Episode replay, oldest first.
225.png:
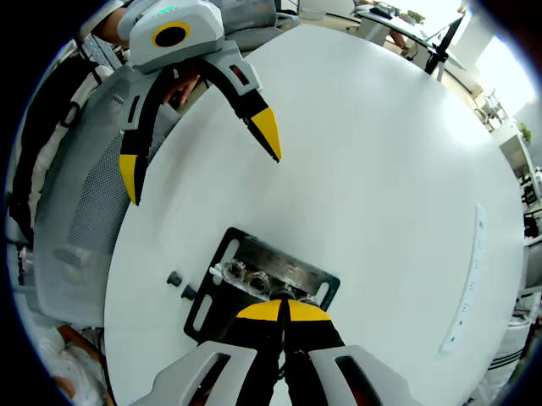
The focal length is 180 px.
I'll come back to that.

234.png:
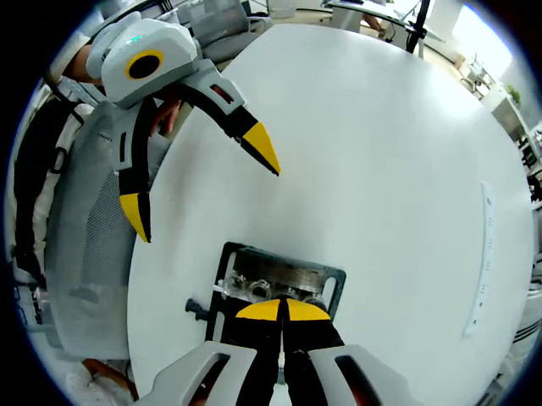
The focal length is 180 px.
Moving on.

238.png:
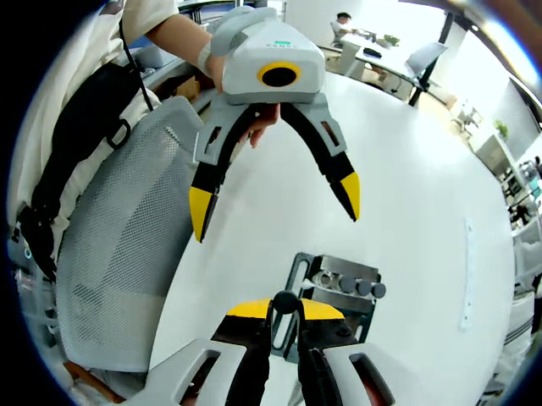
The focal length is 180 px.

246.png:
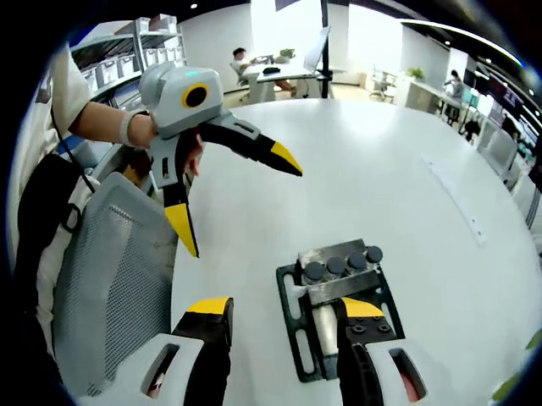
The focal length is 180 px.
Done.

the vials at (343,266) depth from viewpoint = 0.165 meters
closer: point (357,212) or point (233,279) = point (233,279)
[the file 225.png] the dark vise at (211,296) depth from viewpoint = 0.183 meters
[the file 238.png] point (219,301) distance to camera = 0.223 meters
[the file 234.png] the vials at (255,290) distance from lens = 0.144 meters
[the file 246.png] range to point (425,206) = 0.272 meters
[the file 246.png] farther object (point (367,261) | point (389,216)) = point (389,216)
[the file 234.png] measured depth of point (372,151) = 0.211 meters
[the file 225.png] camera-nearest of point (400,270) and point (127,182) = point (127,182)
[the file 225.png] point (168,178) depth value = 0.219 meters
